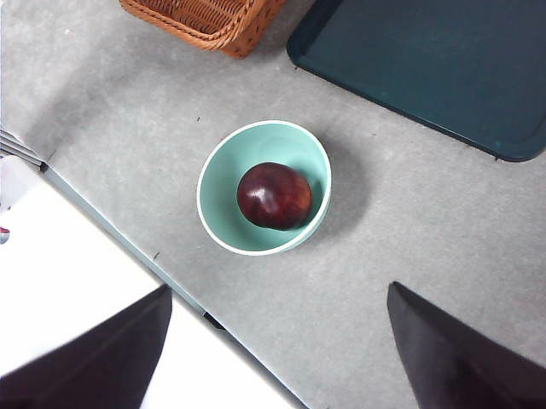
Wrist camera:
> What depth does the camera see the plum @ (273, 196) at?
31.3 cm.
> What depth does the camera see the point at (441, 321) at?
9.4 cm.
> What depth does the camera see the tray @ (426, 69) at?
35.9 cm.
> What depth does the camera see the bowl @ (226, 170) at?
35.7 cm.
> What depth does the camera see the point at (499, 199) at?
30.9 cm.
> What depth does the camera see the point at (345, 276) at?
33.0 cm.
